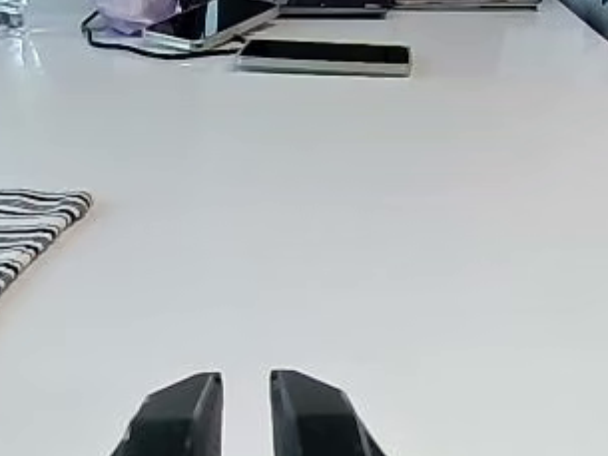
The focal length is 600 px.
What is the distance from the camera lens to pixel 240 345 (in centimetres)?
24.6

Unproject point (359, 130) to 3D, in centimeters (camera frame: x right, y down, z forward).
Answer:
(3.9, -6.7, 46.2)

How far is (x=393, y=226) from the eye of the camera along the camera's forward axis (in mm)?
341

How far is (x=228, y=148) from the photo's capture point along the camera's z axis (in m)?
0.43

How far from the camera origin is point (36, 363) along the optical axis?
23.1cm

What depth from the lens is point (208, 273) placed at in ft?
0.96

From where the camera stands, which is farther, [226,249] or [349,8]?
[349,8]

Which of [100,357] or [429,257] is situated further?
[429,257]

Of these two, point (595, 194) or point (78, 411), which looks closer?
point (78, 411)

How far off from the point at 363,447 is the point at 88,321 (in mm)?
212

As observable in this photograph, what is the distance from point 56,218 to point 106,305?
83 millimetres

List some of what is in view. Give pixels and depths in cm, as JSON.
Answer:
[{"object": "phone", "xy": [321, 58], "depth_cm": 60.5}]

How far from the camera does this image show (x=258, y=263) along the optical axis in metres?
0.30

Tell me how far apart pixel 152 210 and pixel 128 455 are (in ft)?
0.95

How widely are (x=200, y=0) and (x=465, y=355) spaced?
2.175 ft

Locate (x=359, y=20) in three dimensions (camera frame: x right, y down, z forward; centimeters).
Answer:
(6.1, -23.1, 76.6)

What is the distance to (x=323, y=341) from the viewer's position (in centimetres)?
25.1

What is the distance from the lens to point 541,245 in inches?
12.80
